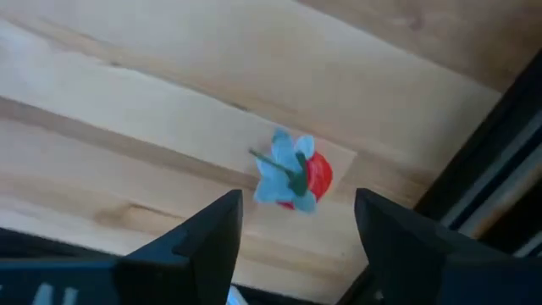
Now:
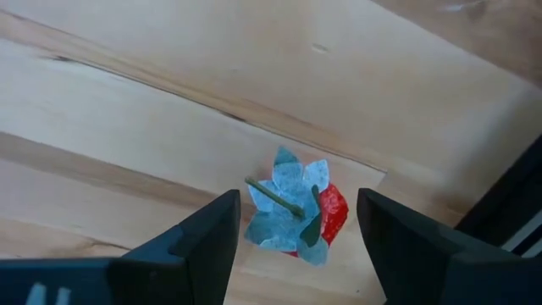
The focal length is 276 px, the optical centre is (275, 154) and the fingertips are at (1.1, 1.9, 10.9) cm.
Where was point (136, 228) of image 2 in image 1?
[163, 193]
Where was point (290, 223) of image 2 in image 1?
[286, 181]
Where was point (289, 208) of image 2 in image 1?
[285, 171]
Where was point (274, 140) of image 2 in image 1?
[270, 124]
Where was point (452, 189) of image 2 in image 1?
[415, 166]
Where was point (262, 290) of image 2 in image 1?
[265, 250]
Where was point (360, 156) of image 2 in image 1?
[338, 139]
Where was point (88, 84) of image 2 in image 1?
[134, 83]
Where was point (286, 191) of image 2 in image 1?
[282, 159]
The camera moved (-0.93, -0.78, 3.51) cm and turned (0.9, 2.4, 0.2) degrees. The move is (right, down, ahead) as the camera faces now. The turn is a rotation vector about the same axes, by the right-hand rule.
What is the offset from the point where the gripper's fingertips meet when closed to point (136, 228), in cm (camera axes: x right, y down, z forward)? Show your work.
Match in image 1: (163, 193)
Lens distortion: small
Without the rotation = (163, 193) rotated by (-0.9, -2.4, -0.2) degrees = (149, 199)
Shift in y = 199 − 228 = -29 px
Pixels from centre = 199 − 154 = 45 px
Depth = (focal length × move down − pixels from centre × move ahead) / shift = (276 × (-0.78) − 45 × 3.51) / (-29) = (-215.28 − 157.95) / (-29) = -373.23 / (-29) = 12.9 cm
Right of the camera = (x − centre x) × depth / focal length = (136 − 275) × 12.9 / 276 = -6.5 cm
Down from the camera = (y − centre y) × depth / focal length = (228 − 154) × 12.9 / 276 = 3.5 cm
From the fingertips = (right, down, depth) − fingertips = (-6.5, 3.5, 12.9) − (1.1, 1.9, 10.9) = (-7.6, 1.6, 2.0) cm
Is that point where the fingertips would close? no
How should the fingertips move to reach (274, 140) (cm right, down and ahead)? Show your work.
Match in image 1: (270, 124)
Lens distortion: small
Without the rotation = (270, 124) rotated by (-0.9, -2.4, -0.2) degrees = (258, 128)
Shift in x = 258 − 274 = -16 px
Pixels from centre = 258 − 275 = -17 px
Depth = (focal length × move right − pixels from centre × move ahead) / shift = (276 × (-0.93) − (-17) × 3.51) / (-16) = (-256.68 − (-59.67)) / (-16) = -197.01 / (-16) = 12.3 cm
Right of the camera = (x − centre x) × depth / focal length = (274 − 275) × 12.3 / 276 = 0.0 cm
Down from the camera = (y − centre y) × depth / focal length = (140 − 154) × 12.3 / 276 = -0.6 cm
From the fingertips = (right, down, depth) − fingertips = (0.0, -0.6, 12.3) − (1.1, 1.9, 10.9) = (-1.1, -2.5, 1.4) cm
Is that point where the fingertips would close? no
